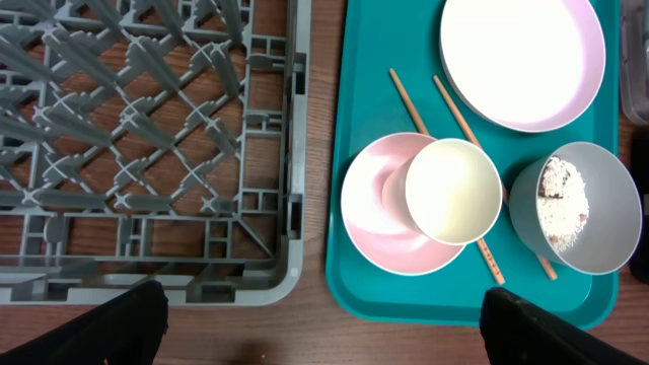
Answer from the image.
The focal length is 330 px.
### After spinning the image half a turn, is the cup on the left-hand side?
yes

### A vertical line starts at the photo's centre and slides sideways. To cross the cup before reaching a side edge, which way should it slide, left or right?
right

